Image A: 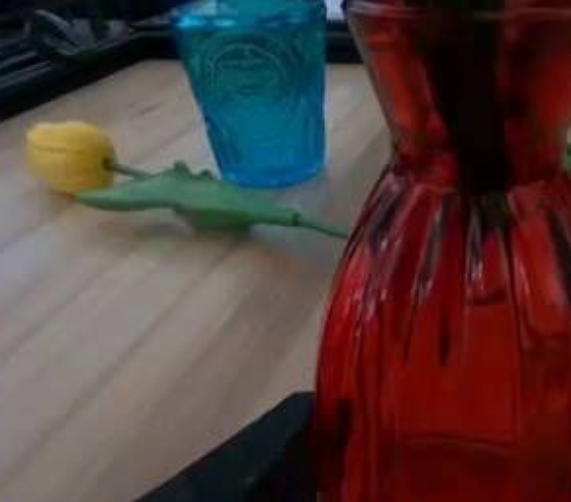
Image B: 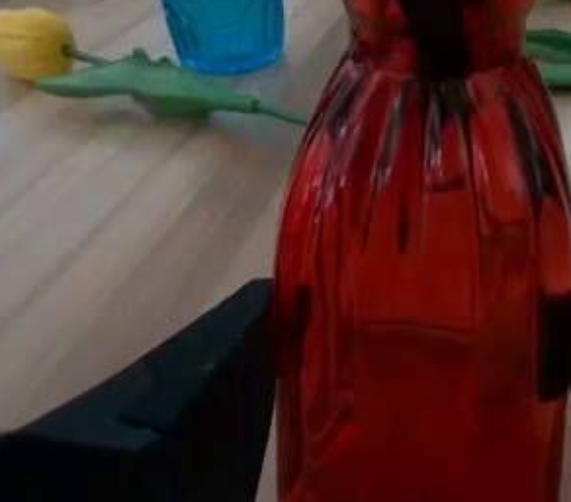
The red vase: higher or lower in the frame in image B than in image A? higher
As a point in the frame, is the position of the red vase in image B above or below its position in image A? above
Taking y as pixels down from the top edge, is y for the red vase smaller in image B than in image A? yes
